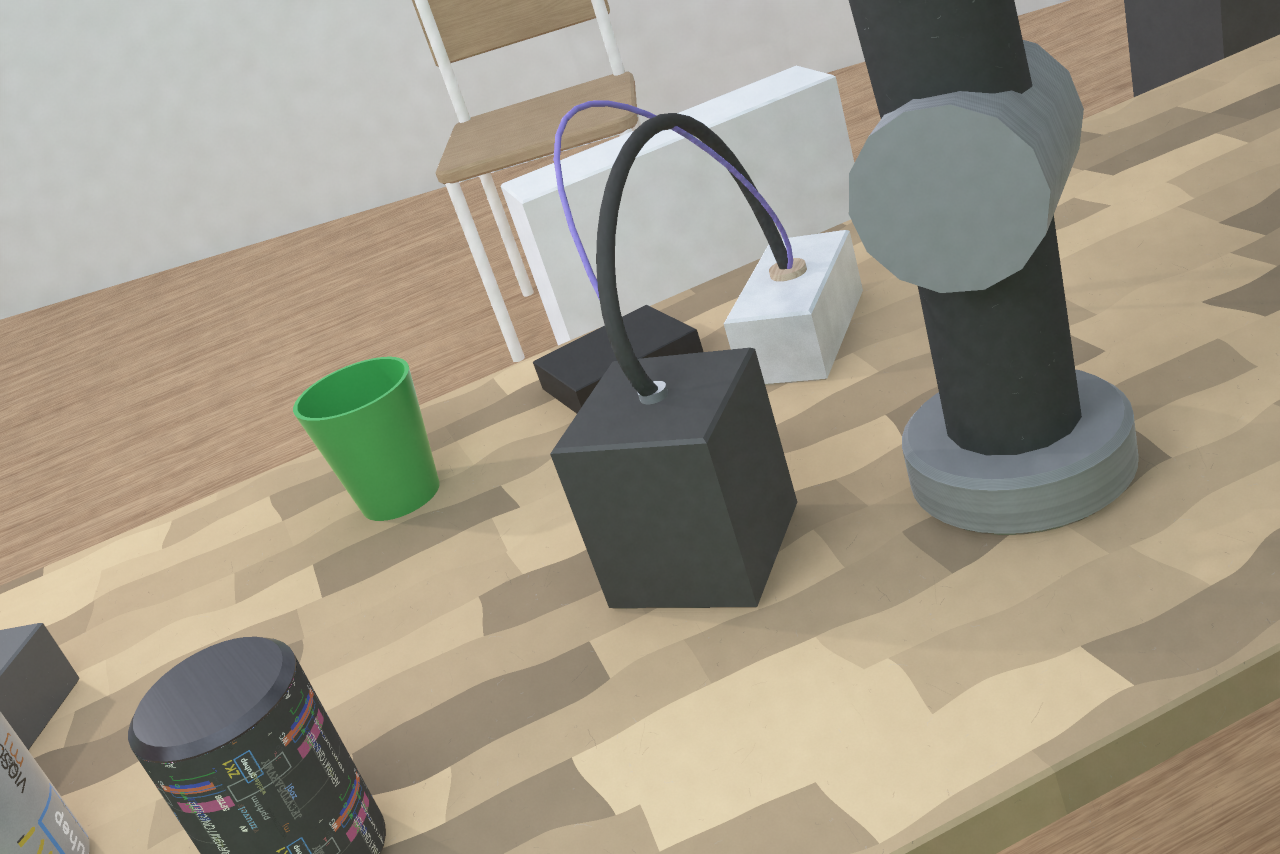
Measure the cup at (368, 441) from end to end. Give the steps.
Real size ≈ 11.2 cm
Edges: (343, 367), (394, 518)
Apparent size = √((394 − 343)² + (518 − 367)²) = 159 px
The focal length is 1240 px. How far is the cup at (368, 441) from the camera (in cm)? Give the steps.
Distance = focal length × real size / apparent size = 1240 × 11.2 / 159 = 87.3 cm
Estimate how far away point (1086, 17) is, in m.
3.780
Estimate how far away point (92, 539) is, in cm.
264.6
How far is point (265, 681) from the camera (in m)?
0.518
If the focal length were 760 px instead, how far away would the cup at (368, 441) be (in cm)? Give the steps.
Distance = focal length × real size / apparent size = 760 × 11.2 / 159 = 53.5 cm
